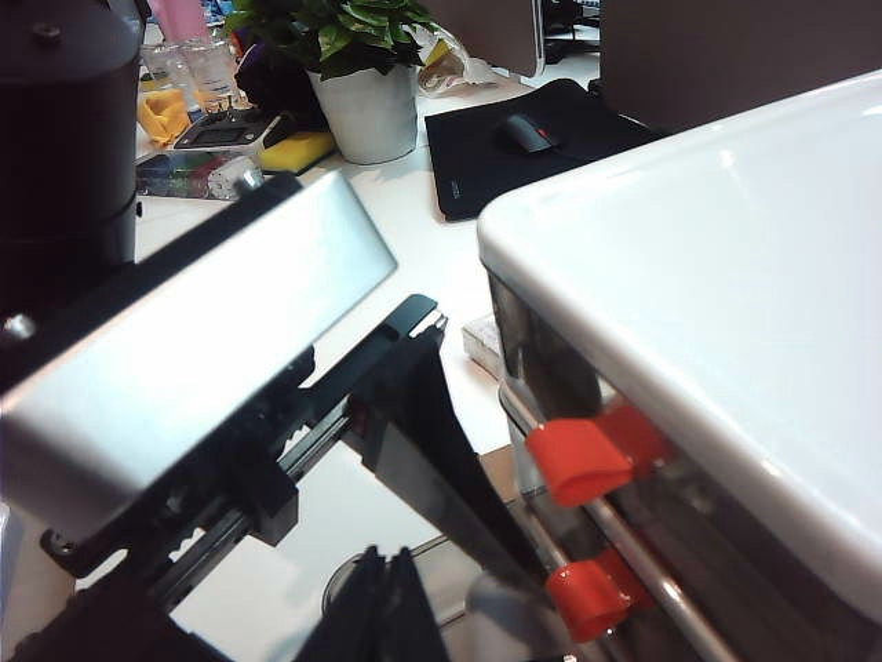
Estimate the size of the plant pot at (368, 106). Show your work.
True size ≈ 13.8 cm
Edge pixels: (361, 70), (367, 164)
Size in the image = √((367 - 361)² + (164 - 70)²) = 94 px
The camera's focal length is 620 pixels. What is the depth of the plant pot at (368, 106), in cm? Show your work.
Depth = focal length × true size / size in the image = 620 × 13.8 / 94 = 91.0 cm
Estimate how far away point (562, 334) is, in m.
0.125
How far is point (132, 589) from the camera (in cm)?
14.2
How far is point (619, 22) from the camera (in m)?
0.829
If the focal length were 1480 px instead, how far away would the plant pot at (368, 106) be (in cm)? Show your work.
Depth = focal length × true size / size in the image = 1480 × 13.8 / 94 = 217.3 cm
